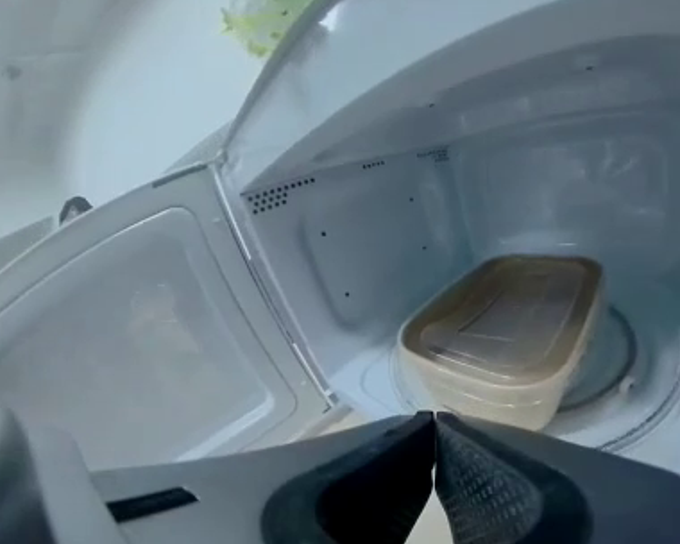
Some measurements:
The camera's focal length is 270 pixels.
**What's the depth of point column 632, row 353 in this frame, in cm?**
About 11.3 centimetres.

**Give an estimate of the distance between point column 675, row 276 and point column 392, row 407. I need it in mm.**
About 297 millimetres.

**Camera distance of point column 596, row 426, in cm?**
About 9.3 centimetres.

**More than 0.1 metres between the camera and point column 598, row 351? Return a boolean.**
True

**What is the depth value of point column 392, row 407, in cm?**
About 19.1 centimetres.

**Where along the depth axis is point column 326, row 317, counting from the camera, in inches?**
About 9.7 inches.

